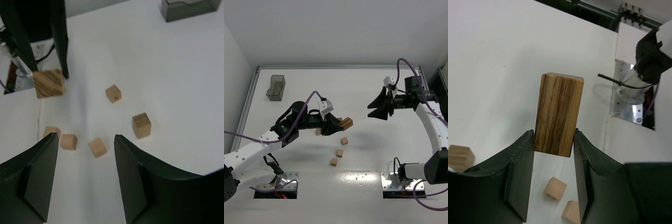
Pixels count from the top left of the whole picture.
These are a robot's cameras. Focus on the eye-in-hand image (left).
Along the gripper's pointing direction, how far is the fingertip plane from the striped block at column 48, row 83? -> Around 3.0 in.
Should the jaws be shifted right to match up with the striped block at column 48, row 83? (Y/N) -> N.
